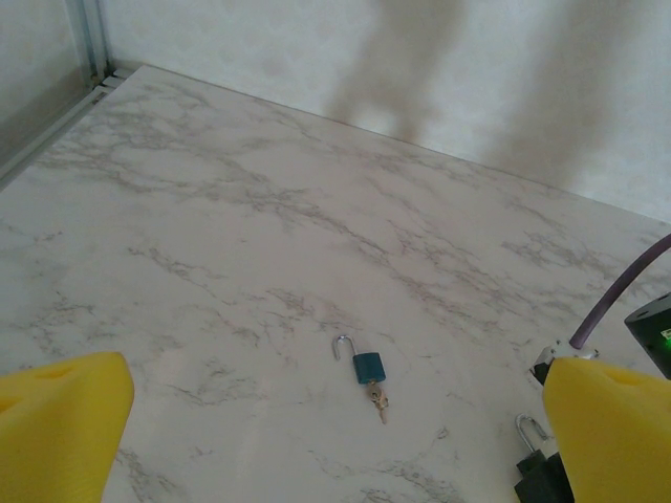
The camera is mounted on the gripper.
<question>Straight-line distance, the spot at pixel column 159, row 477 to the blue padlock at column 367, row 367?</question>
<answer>About 179 millimeters apart.</answer>
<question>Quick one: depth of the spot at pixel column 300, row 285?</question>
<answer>415 millimeters or so.</answer>
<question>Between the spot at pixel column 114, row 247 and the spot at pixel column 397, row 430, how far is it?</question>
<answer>Looks like 310 millimeters.</answer>
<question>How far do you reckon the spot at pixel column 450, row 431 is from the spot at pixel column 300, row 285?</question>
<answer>Around 191 millimeters, point to point.</answer>
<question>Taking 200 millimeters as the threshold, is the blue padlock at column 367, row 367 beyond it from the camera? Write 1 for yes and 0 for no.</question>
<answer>1</answer>
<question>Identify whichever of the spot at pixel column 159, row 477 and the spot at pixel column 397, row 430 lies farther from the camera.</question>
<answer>I think the spot at pixel column 397, row 430.</answer>
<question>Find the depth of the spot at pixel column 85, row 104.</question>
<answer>It's 543 millimeters away.</answer>
